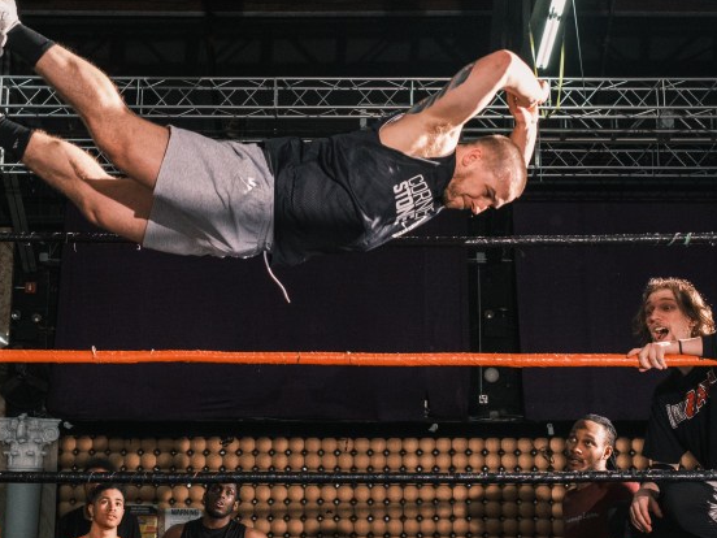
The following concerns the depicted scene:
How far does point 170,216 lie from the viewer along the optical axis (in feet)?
9.27

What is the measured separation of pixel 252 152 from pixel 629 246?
22.2ft

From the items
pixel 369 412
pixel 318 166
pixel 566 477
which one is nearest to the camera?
pixel 566 477

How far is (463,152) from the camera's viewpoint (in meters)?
2.94

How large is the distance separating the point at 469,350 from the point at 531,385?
543mm

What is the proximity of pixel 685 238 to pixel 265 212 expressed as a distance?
3.70 feet

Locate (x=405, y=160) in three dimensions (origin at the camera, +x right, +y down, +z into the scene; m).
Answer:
(0.12, -0.27, 2.85)

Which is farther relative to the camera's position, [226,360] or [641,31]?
[641,31]

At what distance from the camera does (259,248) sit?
287 centimetres

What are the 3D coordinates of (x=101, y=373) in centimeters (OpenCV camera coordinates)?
(-200, 81, 871)

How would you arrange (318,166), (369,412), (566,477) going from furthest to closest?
(369,412), (318,166), (566,477)

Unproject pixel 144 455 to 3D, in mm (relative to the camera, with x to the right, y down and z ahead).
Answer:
(-1721, 1500, 9028)

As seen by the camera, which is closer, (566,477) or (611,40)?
(566,477)

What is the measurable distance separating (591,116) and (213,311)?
10.7 ft

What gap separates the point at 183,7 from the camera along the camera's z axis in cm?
887

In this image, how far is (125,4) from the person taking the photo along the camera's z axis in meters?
8.87

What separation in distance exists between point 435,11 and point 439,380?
2920 millimetres

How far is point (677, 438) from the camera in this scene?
3319 millimetres

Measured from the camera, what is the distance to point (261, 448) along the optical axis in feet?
29.8

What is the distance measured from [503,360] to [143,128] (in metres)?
1.13

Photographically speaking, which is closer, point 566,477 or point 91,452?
point 566,477

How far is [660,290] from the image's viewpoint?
3439 millimetres

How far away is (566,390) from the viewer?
8.78 meters
